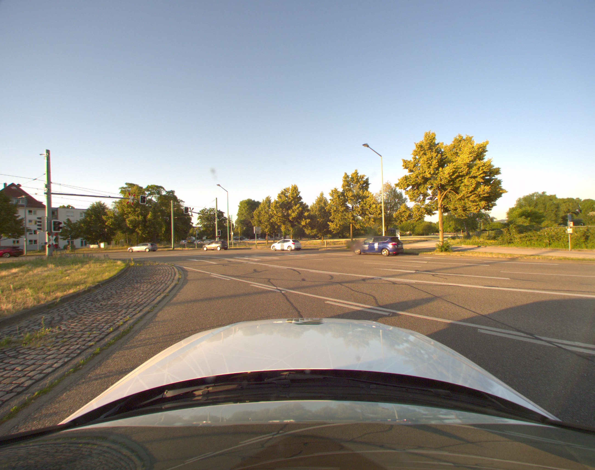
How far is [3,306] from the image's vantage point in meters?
4.56

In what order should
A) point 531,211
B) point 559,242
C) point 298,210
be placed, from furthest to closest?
point 531,211
point 298,210
point 559,242

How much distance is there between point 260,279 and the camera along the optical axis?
27.0 feet

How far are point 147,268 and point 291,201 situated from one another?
23.4 metres

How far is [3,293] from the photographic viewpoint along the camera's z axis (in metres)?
5.75

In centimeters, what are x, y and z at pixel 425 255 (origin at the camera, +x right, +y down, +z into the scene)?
(969, 172, 1745)

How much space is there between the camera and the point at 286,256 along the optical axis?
61.1ft

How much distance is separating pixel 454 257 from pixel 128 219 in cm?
4801

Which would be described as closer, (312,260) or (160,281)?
(160,281)

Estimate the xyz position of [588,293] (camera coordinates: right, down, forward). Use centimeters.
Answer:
(723, 150, 561)

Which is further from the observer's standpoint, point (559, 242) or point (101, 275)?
point (559, 242)

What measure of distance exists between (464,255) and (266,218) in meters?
33.9

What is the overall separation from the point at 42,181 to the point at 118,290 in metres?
21.8

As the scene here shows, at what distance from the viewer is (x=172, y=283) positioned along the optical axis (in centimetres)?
731

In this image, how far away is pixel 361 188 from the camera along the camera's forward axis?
2748 centimetres

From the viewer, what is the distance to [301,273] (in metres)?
9.41

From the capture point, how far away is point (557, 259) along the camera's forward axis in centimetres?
1273

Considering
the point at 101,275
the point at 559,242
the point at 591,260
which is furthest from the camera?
the point at 559,242

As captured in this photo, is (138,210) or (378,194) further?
(138,210)

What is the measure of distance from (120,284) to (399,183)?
2161cm

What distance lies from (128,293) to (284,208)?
2705cm

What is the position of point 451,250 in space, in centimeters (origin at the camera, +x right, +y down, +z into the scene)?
(1381, 149, 2048)

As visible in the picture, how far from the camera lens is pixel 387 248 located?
1741 centimetres
